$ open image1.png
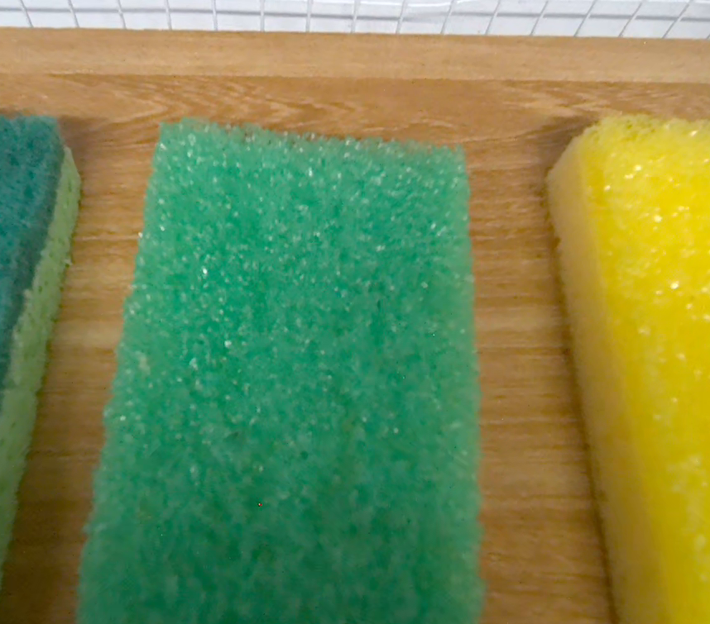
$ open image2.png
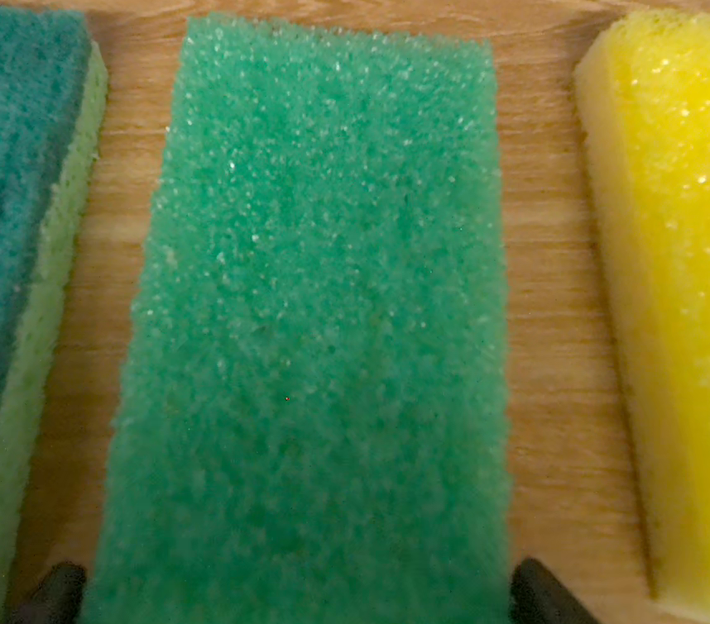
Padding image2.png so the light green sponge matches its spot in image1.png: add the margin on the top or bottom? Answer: top
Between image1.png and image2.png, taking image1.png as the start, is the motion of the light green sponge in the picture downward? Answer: no
